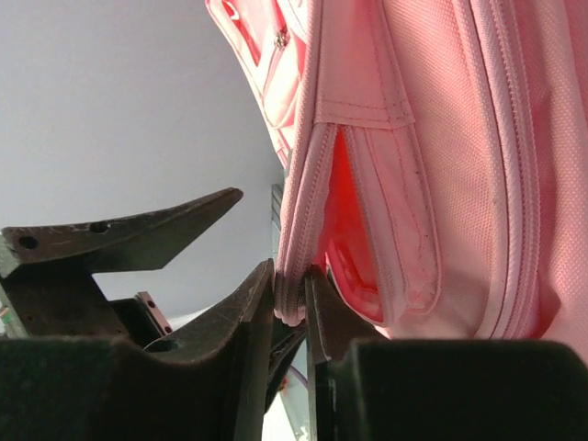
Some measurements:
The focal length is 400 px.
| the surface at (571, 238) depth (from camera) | 4.3in. |
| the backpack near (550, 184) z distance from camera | 4.2in. |
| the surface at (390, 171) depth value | 5.1in. |
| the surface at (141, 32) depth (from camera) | 23.2in. |
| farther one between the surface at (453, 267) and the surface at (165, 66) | The surface at (165, 66). |
